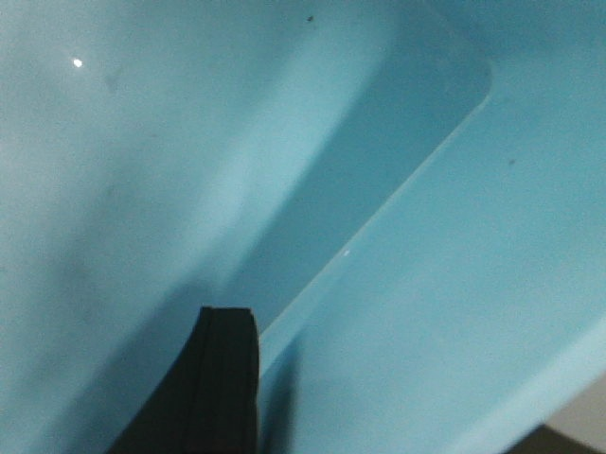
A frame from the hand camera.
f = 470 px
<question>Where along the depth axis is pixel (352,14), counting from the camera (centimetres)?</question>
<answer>About 14.7 centimetres from the camera.</answer>
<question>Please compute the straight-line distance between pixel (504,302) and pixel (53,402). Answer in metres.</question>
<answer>Estimated: 0.166 metres.</answer>
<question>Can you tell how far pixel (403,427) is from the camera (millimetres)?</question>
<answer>Estimated at 85 millimetres.</answer>
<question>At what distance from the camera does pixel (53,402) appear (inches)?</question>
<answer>Around 6.9 inches.</answer>
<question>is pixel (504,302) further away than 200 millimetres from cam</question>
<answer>no</answer>
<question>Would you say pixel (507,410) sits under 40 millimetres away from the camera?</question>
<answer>no</answer>
